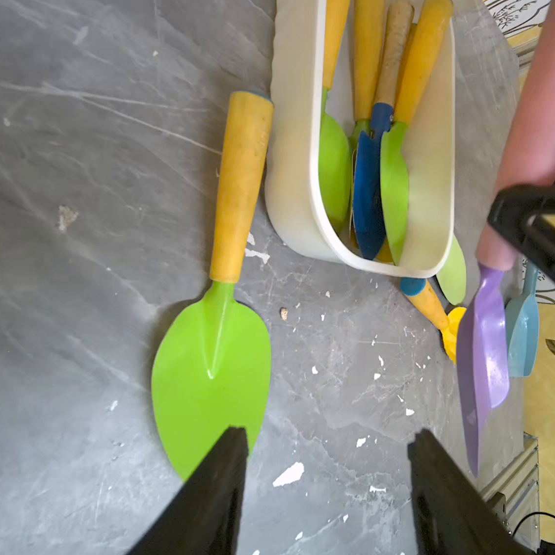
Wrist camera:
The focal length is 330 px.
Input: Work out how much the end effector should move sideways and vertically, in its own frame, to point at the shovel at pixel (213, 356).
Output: Left by 2.4 inches and down by 1.8 inches
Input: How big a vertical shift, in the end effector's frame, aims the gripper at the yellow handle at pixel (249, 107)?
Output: Up by 3.1 inches
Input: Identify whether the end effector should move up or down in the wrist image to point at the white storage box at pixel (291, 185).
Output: Up
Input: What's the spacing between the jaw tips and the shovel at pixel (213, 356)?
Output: 4.5 inches
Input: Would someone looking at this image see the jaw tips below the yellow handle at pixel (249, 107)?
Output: Yes
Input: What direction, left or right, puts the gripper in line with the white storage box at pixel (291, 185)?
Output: Left
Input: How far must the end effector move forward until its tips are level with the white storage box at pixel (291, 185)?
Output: 4.8 inches
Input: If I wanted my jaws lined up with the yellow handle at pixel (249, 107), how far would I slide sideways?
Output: Left by 1.5 inches
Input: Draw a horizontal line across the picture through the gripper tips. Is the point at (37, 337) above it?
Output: Yes
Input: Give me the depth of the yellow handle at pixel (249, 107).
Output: 7.0 inches
